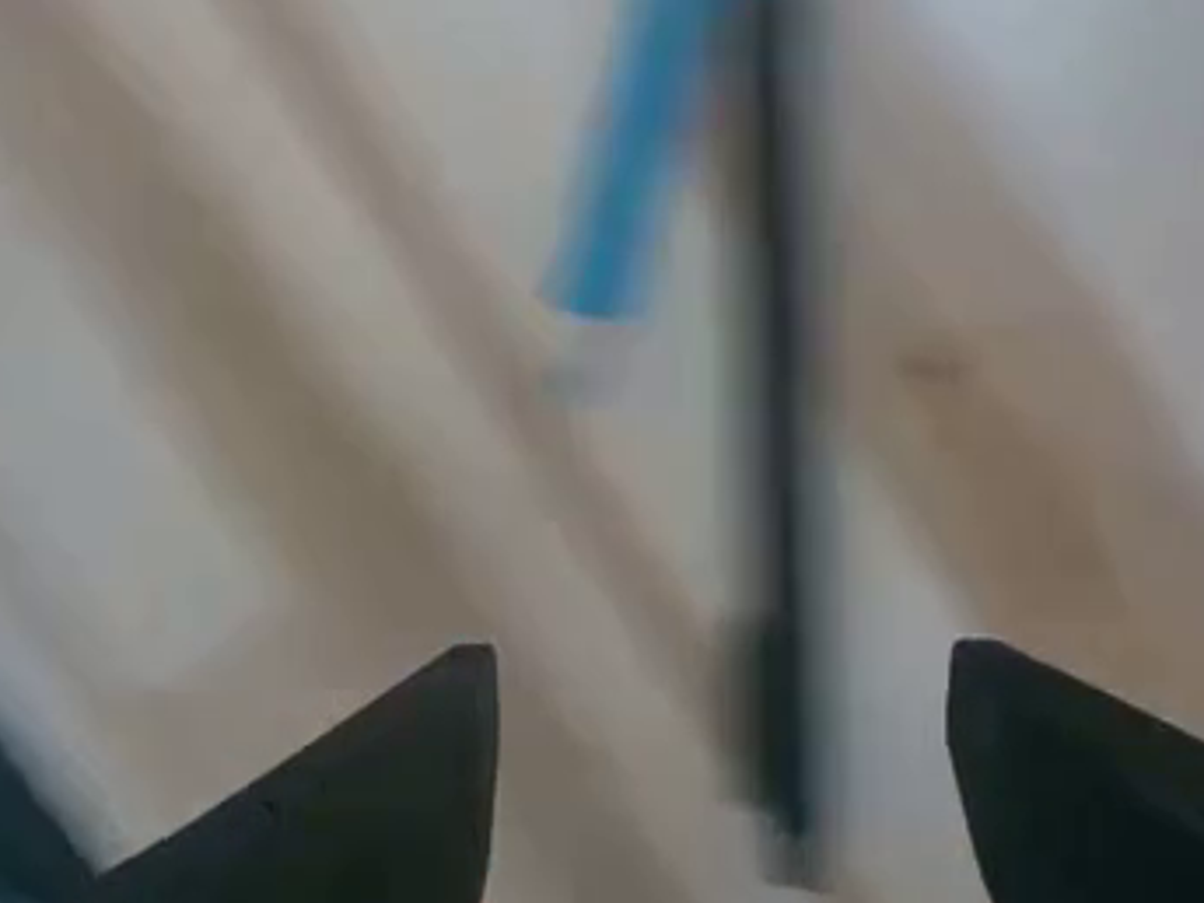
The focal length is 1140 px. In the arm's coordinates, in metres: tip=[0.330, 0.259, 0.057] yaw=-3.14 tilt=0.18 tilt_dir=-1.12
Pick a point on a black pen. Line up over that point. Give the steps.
Black pen: at (778, 376)
Going straight down, the gripper lands at: (720, 517)
Error right in the image ~ 0.009 m
Error up in the image ~ 0.022 m
Image right, in the arm's axes = (cos(yaw), sin(yaw)) = (cos(-3.14), sin(-3.14)) = (-1.000, -0.002)
Image up, in the arm's axes = (-sin(yaw), cos(yaw)) = (0.002, -1.000)
Move = error right * image right + error up * image up = 0.009 * (-1.000, -0.002) + 0.022 * (0.002, -1.000) = (-0.009, -0.022) m
New position = tip + move = (0.330, 0.259) + (-0.009, -0.022) = (0.321, 0.237) m
Length of the move = sqrt((-0.009)**2 + (-0.022)**2) = 0.024 m
Lined up already (within 0.02 m)? 0.024 >= 0.02, so no
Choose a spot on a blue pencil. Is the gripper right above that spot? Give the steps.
Blue pencil: at (659, 78)
Going straight down, the gripper lands at: (720, 517)
Error right in the image ~ -0.010 m
Error up in the image ~ 0.066 m
Image right, in the arm's axes = (cos(yaw), sin(yaw)) = (cos(-3.14), sin(-3.14)) = (-1.000, -0.002)
Image up, in the arm's axes = (-sin(yaw), cos(yaw)) = (0.002, -1.000)
Move = error right * image right + error up * image up = -0.010 * (-1.000, -0.002) + 0.066 * (0.002, -1.000) = (0.010, -0.066) m
New position = tip + move = (0.330, 0.259) + (0.010, -0.066) = (0.340, 0.193) m
Length of the move = sqrt(0.010**2 + (-0.066)**2) = 0.067 m
Lined up (within 0.02 m)? 0.067 >= 0.02, so no
